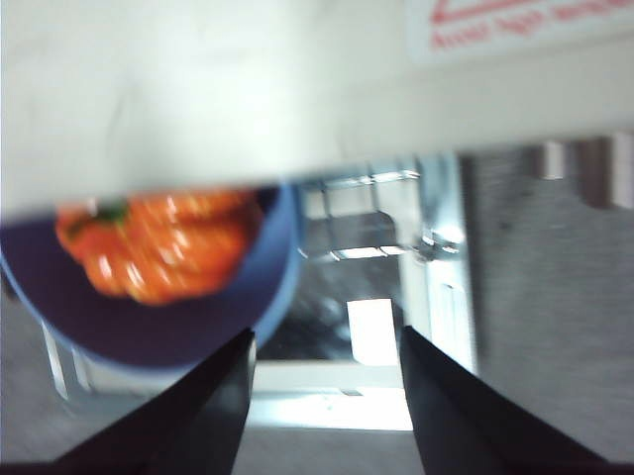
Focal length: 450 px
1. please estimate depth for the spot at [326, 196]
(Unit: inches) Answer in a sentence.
The spot at [326, 196] has a depth from the camera of 11.2 inches.
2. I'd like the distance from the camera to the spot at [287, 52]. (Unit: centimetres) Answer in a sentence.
Relative to the camera, the spot at [287, 52] sits at a depth of 7.0 centimetres.
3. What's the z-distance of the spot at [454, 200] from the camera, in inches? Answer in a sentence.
Looking through the camera, the spot at [454, 200] is about 9.3 inches away.
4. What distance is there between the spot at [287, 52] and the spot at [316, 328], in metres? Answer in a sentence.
The distance from the spot at [287, 52] to the spot at [316, 328] is 0.252 metres.
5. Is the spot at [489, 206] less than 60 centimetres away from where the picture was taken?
Yes.
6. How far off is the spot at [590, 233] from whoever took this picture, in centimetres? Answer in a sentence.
The camera is separated from the spot at [590, 233] by 24.9 centimetres.
